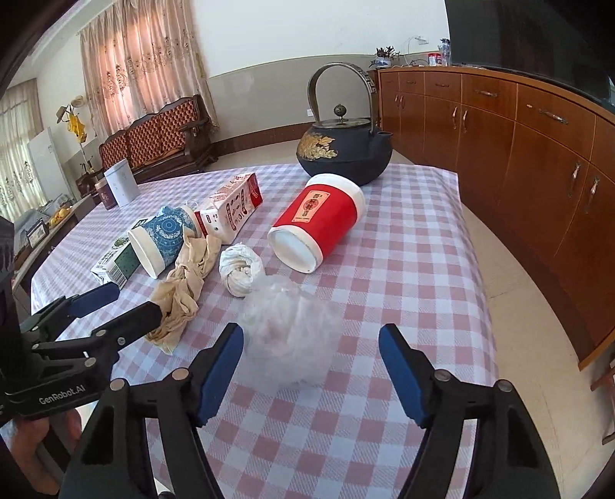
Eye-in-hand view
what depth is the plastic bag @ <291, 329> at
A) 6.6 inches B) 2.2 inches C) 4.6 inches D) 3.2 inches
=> C) 4.6 inches
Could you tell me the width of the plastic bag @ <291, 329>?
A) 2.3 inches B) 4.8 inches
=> A) 2.3 inches
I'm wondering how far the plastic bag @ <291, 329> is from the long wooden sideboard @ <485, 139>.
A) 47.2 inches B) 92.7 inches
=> A) 47.2 inches
